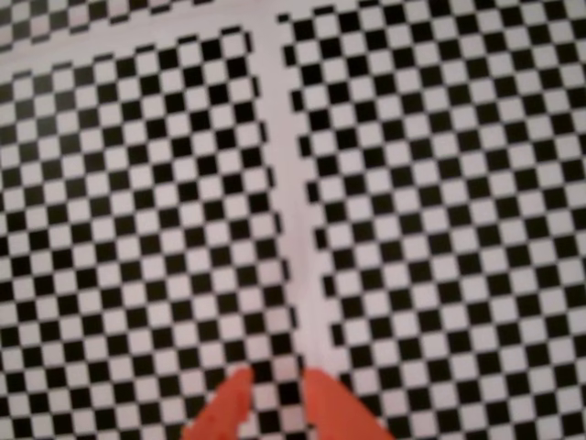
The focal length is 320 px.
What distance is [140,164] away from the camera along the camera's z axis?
0.09 meters

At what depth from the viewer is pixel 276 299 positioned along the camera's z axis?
9.1cm

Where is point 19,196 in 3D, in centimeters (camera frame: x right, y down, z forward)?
(-8.1, -0.8, 9.4)

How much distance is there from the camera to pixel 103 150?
94mm

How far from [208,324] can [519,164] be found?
10.1cm

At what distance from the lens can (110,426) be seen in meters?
0.09

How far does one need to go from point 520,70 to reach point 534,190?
0.116 ft

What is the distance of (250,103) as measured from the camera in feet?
0.31

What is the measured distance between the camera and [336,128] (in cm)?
9.3

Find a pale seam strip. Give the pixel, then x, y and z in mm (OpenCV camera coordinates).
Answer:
(288, 212), at (-1, -4, 92)

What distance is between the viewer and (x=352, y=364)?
0.09 metres

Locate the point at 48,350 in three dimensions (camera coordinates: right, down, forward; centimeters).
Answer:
(-7.1, 3.7, 9.2)

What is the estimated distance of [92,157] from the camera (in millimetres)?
94

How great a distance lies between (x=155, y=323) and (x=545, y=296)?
0.11 m

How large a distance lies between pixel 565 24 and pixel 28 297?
0.18 metres
